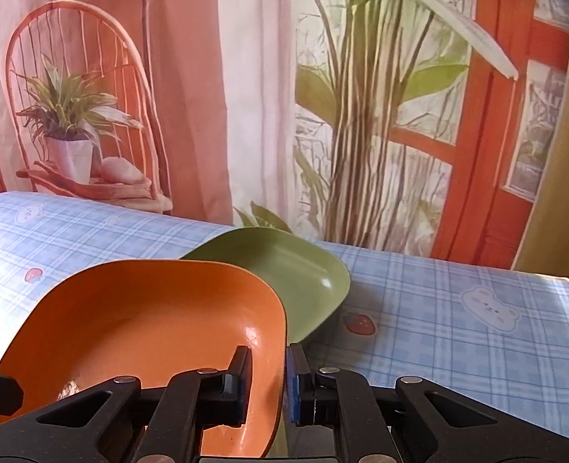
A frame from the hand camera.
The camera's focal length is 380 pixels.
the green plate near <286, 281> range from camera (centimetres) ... 35
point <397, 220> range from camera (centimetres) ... 45
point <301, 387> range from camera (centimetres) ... 9
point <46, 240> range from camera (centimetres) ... 42
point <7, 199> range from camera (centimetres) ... 53
